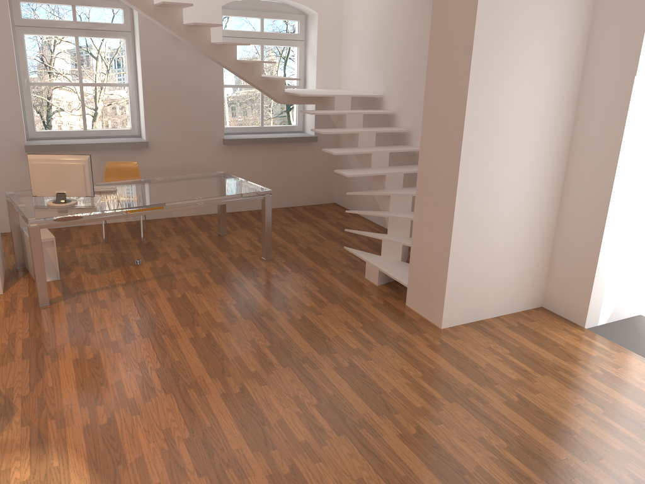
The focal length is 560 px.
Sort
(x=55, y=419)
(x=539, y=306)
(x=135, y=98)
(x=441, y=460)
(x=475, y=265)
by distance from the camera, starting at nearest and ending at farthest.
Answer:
(x=441, y=460) < (x=55, y=419) < (x=475, y=265) < (x=539, y=306) < (x=135, y=98)

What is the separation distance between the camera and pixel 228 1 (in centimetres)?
679

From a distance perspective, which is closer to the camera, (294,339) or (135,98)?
(294,339)

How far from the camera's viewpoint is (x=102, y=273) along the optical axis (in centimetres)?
537

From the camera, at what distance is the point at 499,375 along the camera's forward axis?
12.6 ft

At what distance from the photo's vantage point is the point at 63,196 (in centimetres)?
486

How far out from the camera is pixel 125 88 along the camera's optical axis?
335 inches

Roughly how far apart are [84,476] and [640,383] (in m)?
3.52

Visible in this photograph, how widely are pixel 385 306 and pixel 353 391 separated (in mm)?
1364

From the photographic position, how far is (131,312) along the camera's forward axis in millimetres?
4574

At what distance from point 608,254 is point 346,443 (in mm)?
2728

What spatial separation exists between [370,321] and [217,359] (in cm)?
132

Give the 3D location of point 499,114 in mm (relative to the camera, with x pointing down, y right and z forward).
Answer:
(-938, 1304, 4107)

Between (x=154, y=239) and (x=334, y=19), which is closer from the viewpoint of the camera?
(x=154, y=239)

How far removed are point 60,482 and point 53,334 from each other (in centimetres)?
167

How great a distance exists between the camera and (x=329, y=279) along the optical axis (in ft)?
17.8

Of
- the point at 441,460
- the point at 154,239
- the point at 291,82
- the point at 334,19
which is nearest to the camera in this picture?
the point at 441,460

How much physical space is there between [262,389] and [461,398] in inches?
50.2

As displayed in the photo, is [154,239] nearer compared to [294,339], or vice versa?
[294,339]

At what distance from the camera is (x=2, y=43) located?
19.3ft

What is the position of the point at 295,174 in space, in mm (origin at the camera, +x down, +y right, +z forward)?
(-947, -378, 7887)

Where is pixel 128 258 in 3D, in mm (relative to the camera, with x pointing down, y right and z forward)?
(172, -2006, 5768)

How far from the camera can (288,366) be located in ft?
12.7
